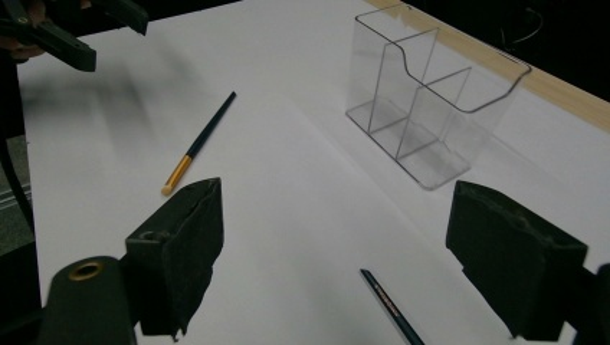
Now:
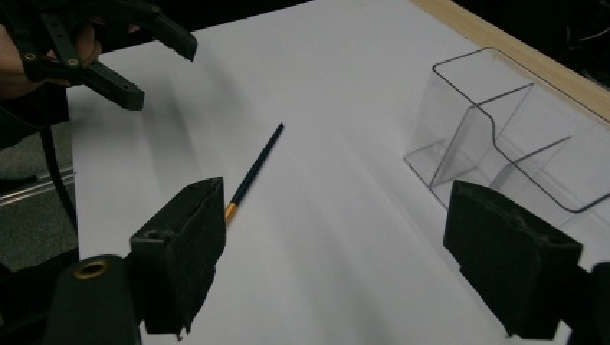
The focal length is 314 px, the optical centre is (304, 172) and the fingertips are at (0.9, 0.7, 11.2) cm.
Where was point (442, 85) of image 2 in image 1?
[363, 30]
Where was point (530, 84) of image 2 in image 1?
[435, 28]
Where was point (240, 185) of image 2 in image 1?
[195, 140]
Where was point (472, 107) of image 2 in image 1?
[388, 43]
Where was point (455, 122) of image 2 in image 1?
[377, 63]
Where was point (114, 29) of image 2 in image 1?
[66, 4]
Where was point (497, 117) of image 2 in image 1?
[408, 50]
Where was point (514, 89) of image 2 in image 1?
[423, 31]
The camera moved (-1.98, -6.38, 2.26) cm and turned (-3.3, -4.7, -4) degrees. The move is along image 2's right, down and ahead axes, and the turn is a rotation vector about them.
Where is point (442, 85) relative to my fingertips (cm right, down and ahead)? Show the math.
In image 1: (363, 30)
Lens distortion: small
With the camera's turn undone = (363, 30) rotated by (3.3, 4.7, 4) degrees = (403, 10)
Shift in y = 10 - 85 = -75 px
Pixels from centre = 10 - 172 = -162 px
Depth = (focal length * move down - pixels from centre * move ahead) / shift = (314 * (-6.38) - (-162) * 2.26) / (-75) = (-2003.32 - (-366.12)) / (-75) = -1637.2 / (-75) = 21.8 cm
Right of the camera = (x - centre x) * depth / focal length = (442 - 304) * 21.8 / 314 = 9.6 cm
Down from the camera = (y - centre y) * depth / focal length = (85 - 172) * 21.8 / 314 = -6.0 cm
From the fingertips = (right, down, depth) - fingertips = (9.6, -6.0, 21.8) - (0.9, 0.7, 11.2) = (8.7, -6.7, 10.6) cm
Would closing now pinch that exact spot? no
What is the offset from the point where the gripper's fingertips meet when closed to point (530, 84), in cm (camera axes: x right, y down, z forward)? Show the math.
In image 1: (435, 28)
Lens distortion: small
With the camera's turn undone = (435, 28) rotated by (3.3, 4.7, 4) degrees = (482, 10)
Shift in y = 10 - 84 = -74 px
Pixels from centre = 10 - 172 = -162 px
Depth = (focal length * move down - pixels from centre * move ahead) / shift = (314 * (-6.38) - (-162) * 2.26) / (-74) = (-2003.32 - (-366.12)) / (-74) = -1637.2 / (-74) = 22.1 cm
Right of the camera ~ 16.1 cm
Down from the camera ~ -6.3 cm
From the fingertips = (right, down, depth) - fingertips = (16.1, -6.3, 22.1) - (0.9, 0.7, 11.2) = (15.2, -7.0, 10.9) cm
Would closing now pinch that exact spot? no
